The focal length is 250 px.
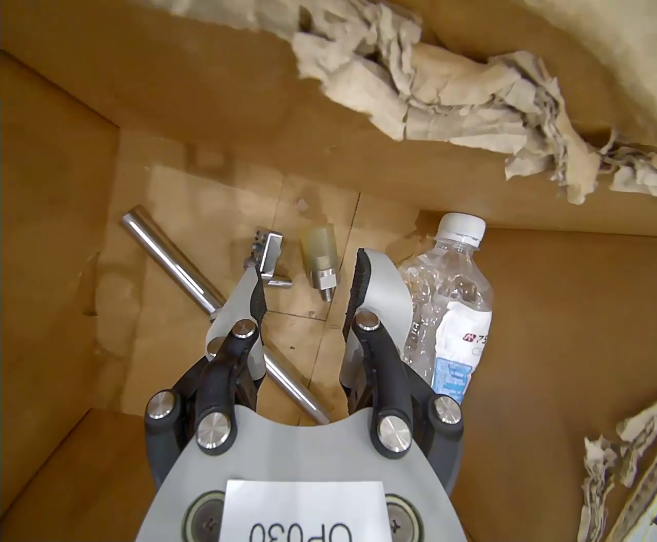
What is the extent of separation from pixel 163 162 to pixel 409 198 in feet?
0.560

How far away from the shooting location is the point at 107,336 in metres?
0.182

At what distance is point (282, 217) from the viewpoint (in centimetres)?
18.5

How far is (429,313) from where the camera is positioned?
0.575 feet

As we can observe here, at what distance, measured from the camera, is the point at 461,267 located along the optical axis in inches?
6.65

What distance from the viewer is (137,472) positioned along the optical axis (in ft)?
0.519

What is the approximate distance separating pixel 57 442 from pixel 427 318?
267mm

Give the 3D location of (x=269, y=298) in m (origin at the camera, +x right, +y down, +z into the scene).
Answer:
(-0.035, 0.026, 0.196)

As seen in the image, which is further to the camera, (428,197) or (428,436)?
(428,197)

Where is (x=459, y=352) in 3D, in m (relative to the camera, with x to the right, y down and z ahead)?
(0.105, 0.063, 0.173)

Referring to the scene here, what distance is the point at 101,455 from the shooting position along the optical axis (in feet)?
0.528

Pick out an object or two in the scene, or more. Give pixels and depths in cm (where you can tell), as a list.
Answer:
- steel rod (169, 255): 16.8 cm
- crushed clear water bottle (451, 302)
- cream-capped threaded fitting (319, 255): 17.6 cm
- small metal bracket (270, 253): 16.8 cm

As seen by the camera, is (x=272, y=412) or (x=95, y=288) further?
(x=272, y=412)

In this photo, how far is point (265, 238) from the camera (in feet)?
0.549

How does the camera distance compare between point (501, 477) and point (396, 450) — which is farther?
point (501, 477)

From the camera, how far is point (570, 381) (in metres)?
0.115

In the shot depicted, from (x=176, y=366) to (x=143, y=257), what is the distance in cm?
8.8

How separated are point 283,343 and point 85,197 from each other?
0.167 m
